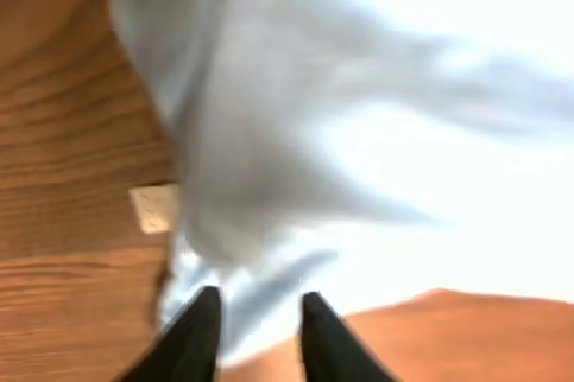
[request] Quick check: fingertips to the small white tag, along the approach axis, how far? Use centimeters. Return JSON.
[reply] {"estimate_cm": 8.1}
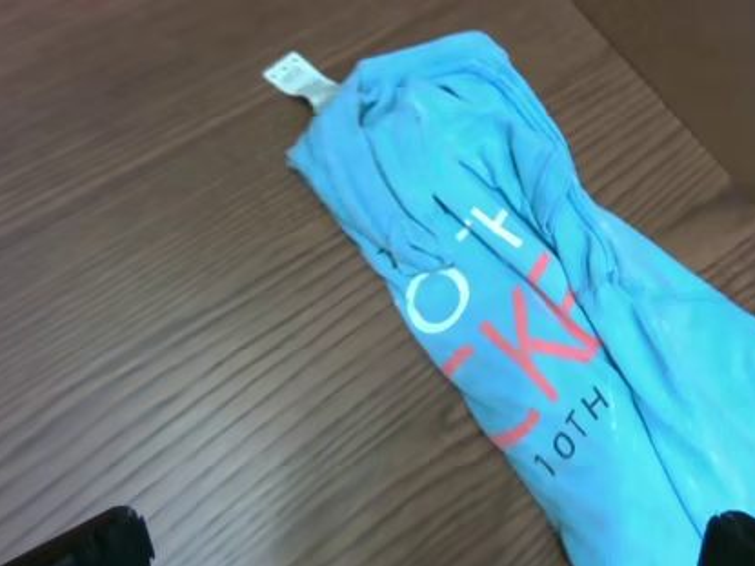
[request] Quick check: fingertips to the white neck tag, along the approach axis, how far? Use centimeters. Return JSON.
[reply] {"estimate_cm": 30.8}
